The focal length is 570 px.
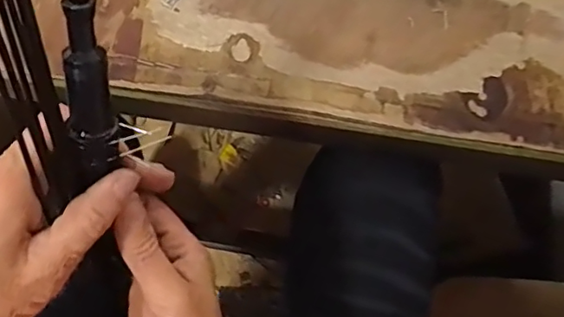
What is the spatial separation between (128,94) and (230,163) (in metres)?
0.738

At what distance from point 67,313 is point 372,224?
265 millimetres

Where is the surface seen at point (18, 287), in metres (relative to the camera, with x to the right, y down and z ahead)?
(-0.115, 0.056, 0.231)

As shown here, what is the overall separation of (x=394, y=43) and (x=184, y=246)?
8.76 inches

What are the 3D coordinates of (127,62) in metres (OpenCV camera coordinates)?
(-0.112, -0.069, 0.399)

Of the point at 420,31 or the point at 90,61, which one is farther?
the point at 420,31

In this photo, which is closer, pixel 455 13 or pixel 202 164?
pixel 455 13

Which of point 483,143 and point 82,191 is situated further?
point 483,143

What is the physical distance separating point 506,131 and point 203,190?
29.23 inches

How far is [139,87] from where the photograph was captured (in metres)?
0.395

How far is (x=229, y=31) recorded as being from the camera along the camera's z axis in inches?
16.48

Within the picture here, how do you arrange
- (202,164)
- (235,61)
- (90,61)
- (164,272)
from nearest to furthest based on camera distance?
(90,61)
(164,272)
(235,61)
(202,164)

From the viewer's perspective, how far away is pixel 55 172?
23.9 cm

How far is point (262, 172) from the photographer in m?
1.109

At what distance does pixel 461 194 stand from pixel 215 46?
0.952 m

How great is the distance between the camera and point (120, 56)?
40.0cm

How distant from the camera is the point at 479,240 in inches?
46.90

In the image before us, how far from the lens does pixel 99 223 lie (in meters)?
0.247

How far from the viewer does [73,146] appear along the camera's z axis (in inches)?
9.46

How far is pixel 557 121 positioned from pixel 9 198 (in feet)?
1.163

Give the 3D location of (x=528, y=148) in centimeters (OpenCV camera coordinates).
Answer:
(15.8, -0.6, 41.3)

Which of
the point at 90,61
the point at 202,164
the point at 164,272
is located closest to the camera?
the point at 90,61

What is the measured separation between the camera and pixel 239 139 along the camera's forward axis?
3.748 ft
